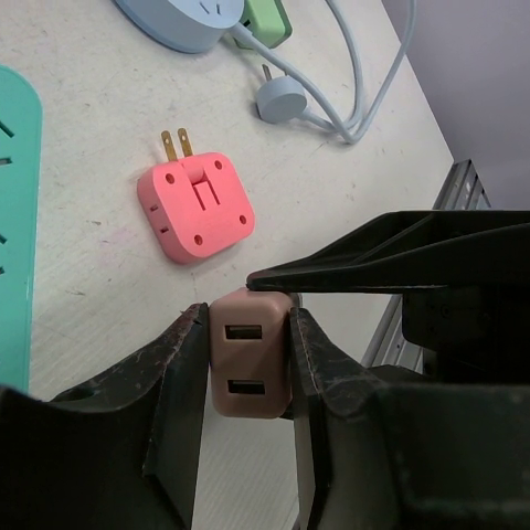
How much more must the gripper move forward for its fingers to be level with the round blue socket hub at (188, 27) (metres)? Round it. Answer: Around 0.20 metres to go.
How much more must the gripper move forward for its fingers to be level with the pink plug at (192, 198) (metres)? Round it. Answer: Around 0.10 metres to go.
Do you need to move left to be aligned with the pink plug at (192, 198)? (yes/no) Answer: yes
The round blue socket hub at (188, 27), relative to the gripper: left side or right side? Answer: Left, judging by the image.
